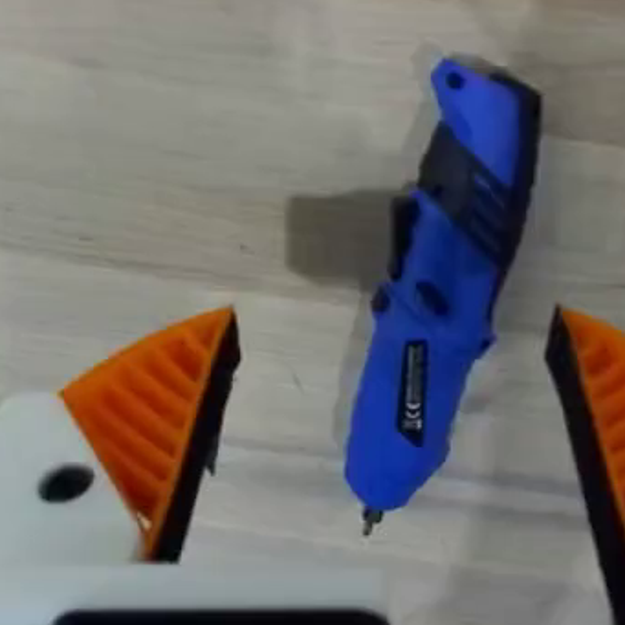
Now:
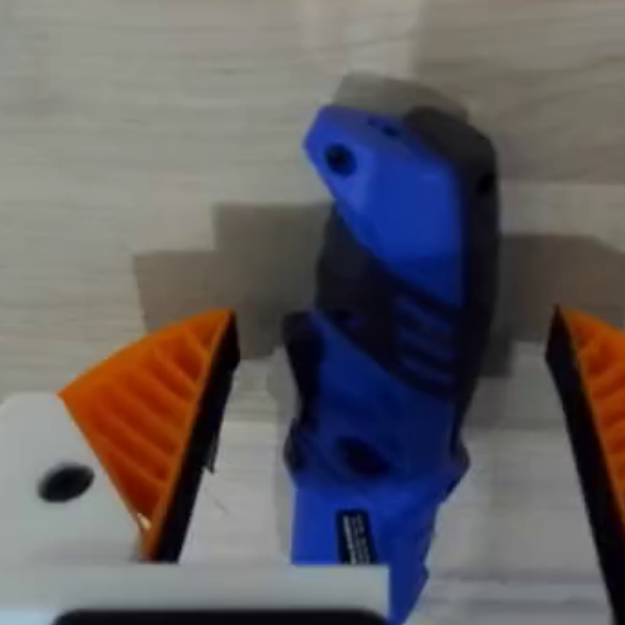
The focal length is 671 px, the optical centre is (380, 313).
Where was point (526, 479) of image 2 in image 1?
[533, 379]
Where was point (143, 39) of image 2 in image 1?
[337, 18]
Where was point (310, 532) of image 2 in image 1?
[380, 376]
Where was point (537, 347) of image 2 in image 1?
[551, 261]
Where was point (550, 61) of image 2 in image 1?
[576, 59]
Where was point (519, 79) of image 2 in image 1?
[557, 68]
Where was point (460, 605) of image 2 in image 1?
[468, 510]
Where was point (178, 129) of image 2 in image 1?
[344, 77]
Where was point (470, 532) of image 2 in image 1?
[485, 428]
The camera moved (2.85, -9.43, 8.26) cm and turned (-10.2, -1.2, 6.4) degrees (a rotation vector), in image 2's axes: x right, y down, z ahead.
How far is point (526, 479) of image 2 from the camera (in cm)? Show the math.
Same point in image 1: (533, 379)
Lens distortion: small
Without the rotation = (533, 379) rotated by (10.2, 1.2, -6.4) degrees = (548, 241)
Disparity in y = 241 - 479 = -238 px
Pixels from centre = 241 - 313 = -72 px
Depth = (focal length * move down - pixels from centre * move ahead) / disparity = (671 * (-9.43) - (-72) * 8.26) / (-238) = (-6327.53 - (-594.72)) / (-238) = -5732.81 / (-238) = 24.1 cm
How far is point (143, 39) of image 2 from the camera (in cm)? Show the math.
Same point in image 1: (337, 18)
Lens distortion: small
Without the rotation = (337, 18) rotated by (10.2, 1.2, -6.4) degrees = (304, -131)
Disparity in y = -131 - 39 = -170 px
Pixels from centre = -131 - 313 = -444 px
Depth = (focal length * move down - pixels from centre * move ahead) / disparity = (671 * (-9.43) - (-444) * 8.26) / (-170) = (-6327.53 - (-3667.44)) / (-170) = -2660.09 / (-170) = 15.6 cm
